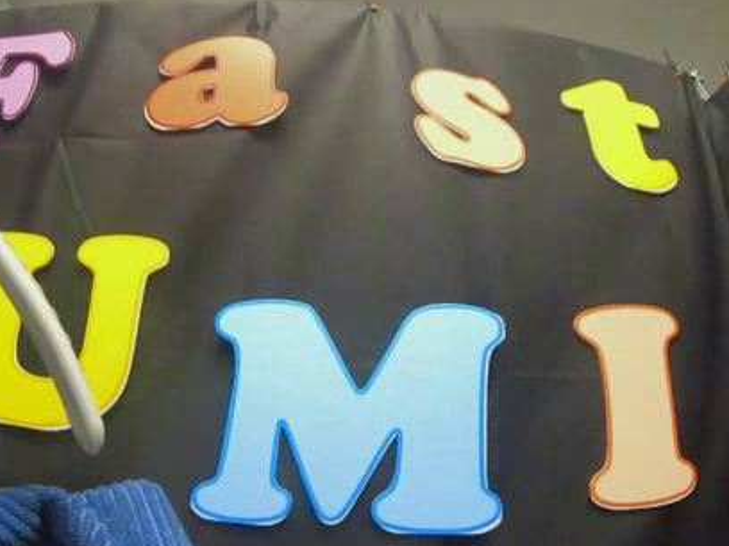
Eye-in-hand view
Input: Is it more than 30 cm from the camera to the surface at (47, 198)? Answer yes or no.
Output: yes
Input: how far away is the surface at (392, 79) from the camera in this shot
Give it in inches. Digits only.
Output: 34.8
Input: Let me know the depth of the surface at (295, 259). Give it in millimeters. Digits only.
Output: 709
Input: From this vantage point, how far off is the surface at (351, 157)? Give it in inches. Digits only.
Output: 31.2
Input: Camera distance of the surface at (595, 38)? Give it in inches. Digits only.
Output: 97.4
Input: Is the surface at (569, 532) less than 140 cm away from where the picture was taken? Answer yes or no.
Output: yes
